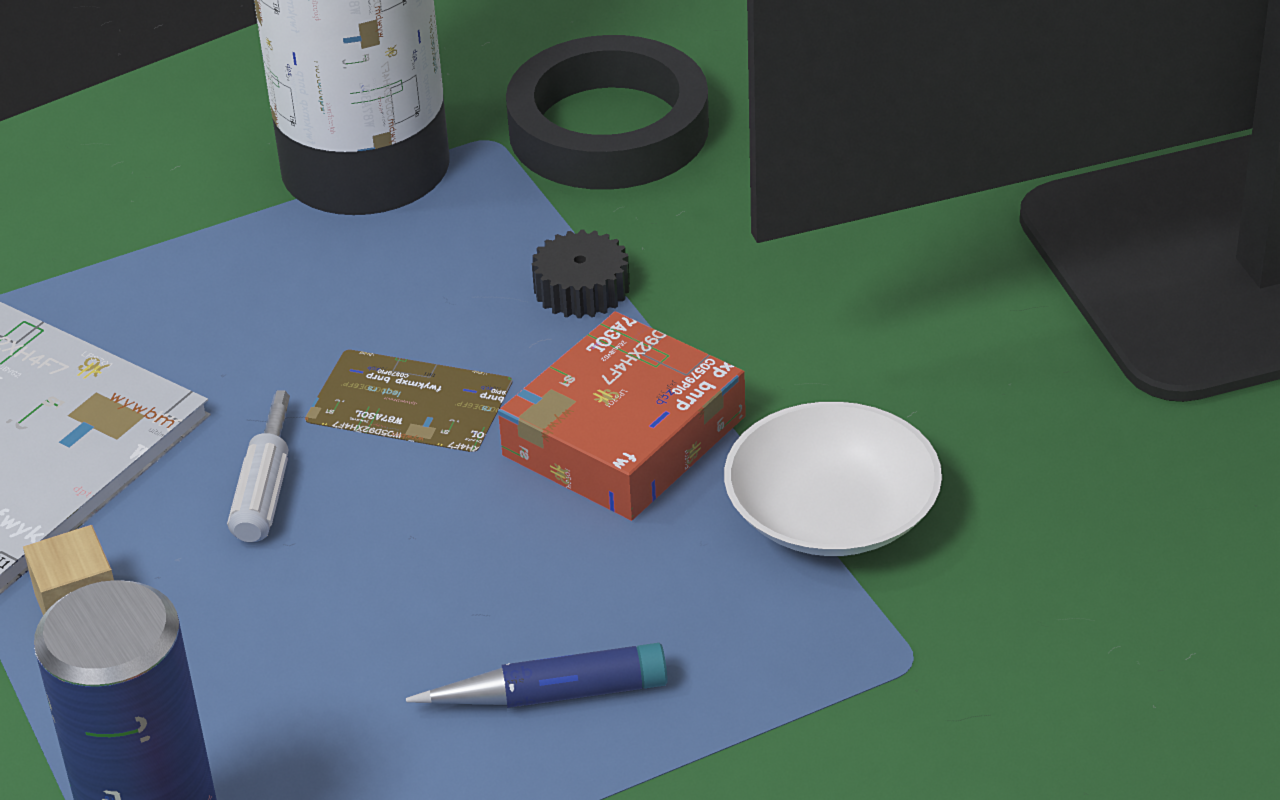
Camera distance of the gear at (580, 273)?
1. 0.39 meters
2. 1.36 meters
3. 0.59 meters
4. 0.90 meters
2. 1.36 meters
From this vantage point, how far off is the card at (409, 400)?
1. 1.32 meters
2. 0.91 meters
1. 1.32 meters
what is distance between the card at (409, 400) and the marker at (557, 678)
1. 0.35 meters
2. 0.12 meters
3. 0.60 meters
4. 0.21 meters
4. 0.21 meters
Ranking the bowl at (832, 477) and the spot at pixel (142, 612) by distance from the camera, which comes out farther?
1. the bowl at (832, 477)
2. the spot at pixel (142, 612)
1. the bowl at (832, 477)
